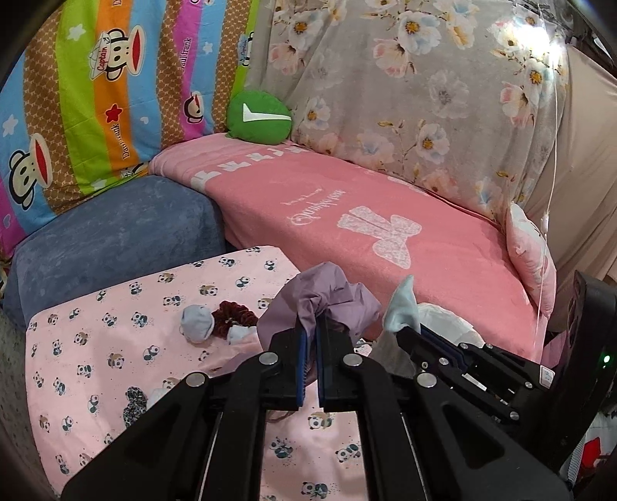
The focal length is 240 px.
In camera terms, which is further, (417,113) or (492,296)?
(417,113)

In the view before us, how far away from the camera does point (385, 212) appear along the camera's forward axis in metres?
0.732

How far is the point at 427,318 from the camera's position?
0.490 m

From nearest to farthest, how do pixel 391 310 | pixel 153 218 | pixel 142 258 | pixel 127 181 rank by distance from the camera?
1. pixel 391 310
2. pixel 142 258
3. pixel 153 218
4. pixel 127 181

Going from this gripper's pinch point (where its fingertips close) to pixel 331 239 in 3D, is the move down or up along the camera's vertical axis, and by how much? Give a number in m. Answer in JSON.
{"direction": "up", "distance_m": 0.066}

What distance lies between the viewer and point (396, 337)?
159mm

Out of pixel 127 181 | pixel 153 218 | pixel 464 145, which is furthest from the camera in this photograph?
pixel 464 145

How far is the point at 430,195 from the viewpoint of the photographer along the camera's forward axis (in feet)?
3.297

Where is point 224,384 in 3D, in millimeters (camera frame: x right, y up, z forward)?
(-31, -45, 69)

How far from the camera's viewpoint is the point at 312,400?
0.298m

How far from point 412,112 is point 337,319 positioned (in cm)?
102.2

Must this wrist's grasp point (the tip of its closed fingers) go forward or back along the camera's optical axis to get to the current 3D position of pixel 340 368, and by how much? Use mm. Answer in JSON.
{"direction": "back", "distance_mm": 53}

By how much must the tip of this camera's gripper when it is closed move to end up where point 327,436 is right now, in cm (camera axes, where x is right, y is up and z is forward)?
(2.0, -22.0, 12.6)

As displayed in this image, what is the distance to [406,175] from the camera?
1.011 meters

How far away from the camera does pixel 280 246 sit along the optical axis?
61.8cm

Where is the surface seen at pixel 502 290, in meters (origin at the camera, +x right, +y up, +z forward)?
(0.558, -0.113, 0.535)

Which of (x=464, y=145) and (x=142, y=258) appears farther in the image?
(x=464, y=145)

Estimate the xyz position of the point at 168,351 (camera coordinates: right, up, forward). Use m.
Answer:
(-0.228, -0.155, 0.298)

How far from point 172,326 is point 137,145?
0.745 m

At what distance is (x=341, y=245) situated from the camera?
54.7cm

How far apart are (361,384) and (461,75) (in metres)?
1.107

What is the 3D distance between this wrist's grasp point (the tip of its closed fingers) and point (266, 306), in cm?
30.7

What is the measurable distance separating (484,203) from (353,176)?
2.050 feet

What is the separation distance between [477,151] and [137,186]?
1371mm

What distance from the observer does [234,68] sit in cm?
83.9

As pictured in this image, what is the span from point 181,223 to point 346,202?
1.655 ft

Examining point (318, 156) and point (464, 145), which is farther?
point (318, 156)
